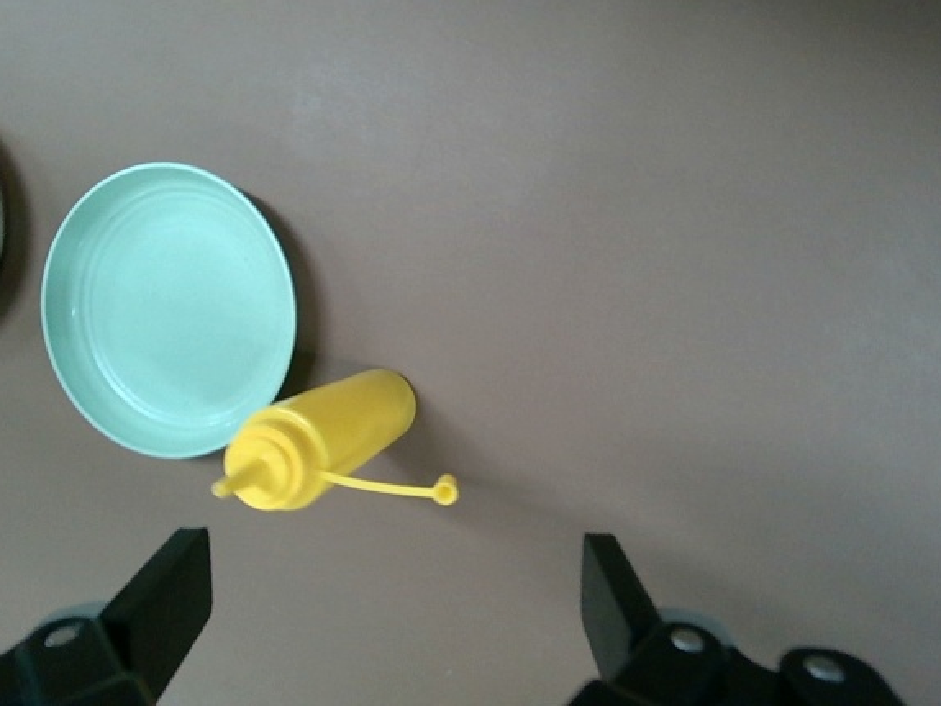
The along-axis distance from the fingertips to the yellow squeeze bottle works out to 10.8 centimeters.
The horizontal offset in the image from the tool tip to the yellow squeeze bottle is 5.0 centimeters to the left.
